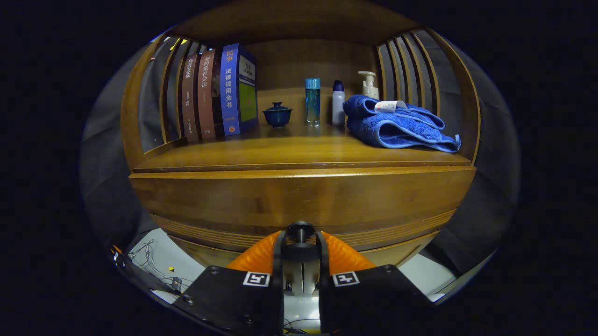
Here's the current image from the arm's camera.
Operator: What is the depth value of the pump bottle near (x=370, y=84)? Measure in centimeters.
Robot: around 31.1 cm
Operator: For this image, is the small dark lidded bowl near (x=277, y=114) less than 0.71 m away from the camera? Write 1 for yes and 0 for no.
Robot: 1
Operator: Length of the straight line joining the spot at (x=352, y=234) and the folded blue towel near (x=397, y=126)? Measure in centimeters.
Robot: around 15.4 cm
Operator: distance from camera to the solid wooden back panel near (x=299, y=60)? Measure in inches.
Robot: around 13.9 in
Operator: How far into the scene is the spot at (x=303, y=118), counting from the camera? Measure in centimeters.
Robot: around 46.0 cm
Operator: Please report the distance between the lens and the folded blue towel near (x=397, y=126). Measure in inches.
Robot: around 6.0 in
